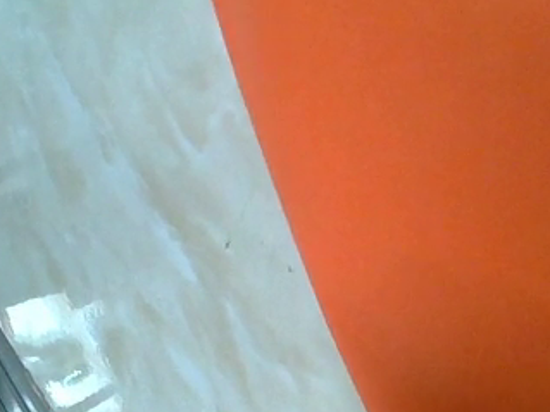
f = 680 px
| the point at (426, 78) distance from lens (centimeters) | 6.6 |
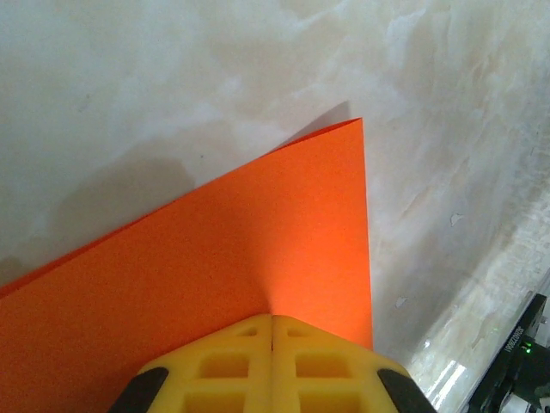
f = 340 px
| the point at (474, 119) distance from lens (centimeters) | 15.0 |
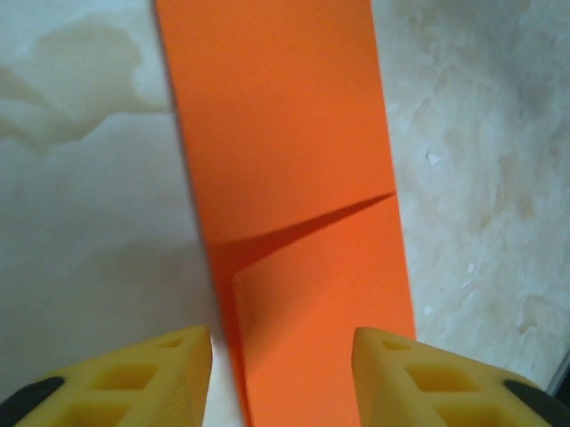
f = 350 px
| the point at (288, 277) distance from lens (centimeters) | 12.7 |
